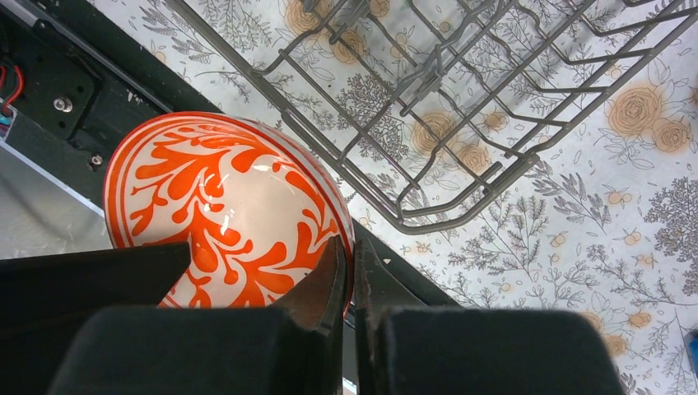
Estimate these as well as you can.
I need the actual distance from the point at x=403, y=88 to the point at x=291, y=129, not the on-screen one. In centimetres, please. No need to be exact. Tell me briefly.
It comes to 11 centimeters.
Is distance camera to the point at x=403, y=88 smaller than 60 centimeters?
Yes
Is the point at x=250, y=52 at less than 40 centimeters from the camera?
Yes
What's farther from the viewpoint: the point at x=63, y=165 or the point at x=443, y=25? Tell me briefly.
The point at x=63, y=165 is the farther one.
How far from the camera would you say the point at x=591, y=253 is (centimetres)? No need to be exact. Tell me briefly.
Approximately 34 centimeters.
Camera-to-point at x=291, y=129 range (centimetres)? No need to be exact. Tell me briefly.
Looks like 32 centimeters.
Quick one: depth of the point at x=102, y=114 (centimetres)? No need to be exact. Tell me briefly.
The point at x=102, y=114 sits about 33 centimeters away.
